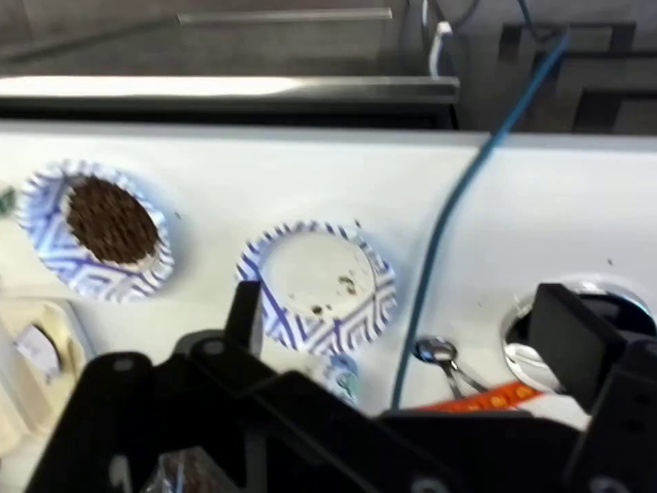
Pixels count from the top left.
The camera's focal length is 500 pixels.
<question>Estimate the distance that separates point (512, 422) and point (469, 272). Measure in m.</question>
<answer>0.378m</answer>
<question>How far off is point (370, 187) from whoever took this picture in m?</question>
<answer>0.436m</answer>
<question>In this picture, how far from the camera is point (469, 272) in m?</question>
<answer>0.463m</answer>
